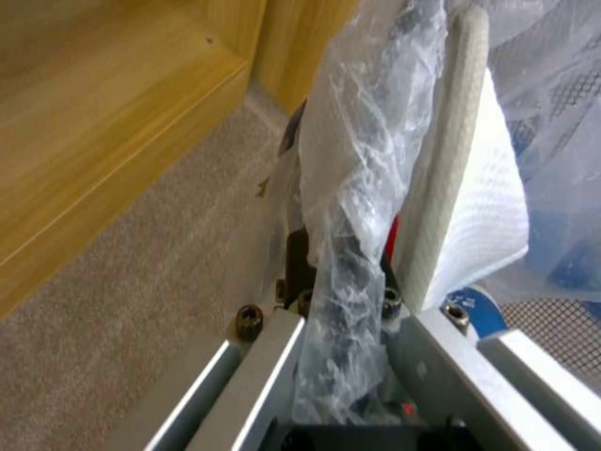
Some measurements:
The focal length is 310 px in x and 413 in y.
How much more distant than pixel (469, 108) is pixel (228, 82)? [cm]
Roughly 47.1 centimeters
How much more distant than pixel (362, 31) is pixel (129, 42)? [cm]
Roughly 40.4 centimeters
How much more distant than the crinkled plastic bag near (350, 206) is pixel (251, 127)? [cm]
Roughly 56.6 centimeters
